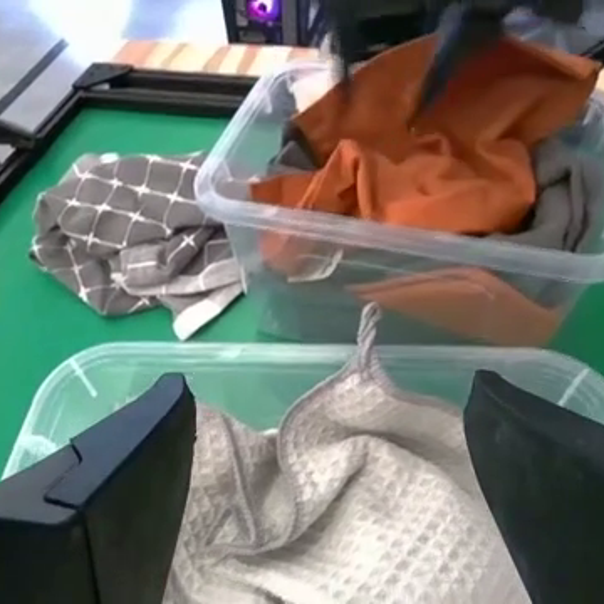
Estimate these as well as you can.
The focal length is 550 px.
Q1. Given the gripper's current pointing direction, how far ahead of the fingertips is the orange towel at pixel (x=442, y=143) (cm)?
A1. 28.7 centimeters from the fingertips.

Q2. is it lined up with the orange towel at pixel (x=442, y=143) within 5 centimeters or not
Yes or no?
A2. No.

Q3. Measure how far the grey patterned towel at pixel (x=114, y=227) is from the gripper's fingertips. Measure in cm.
A3. 40.8 centimeters.

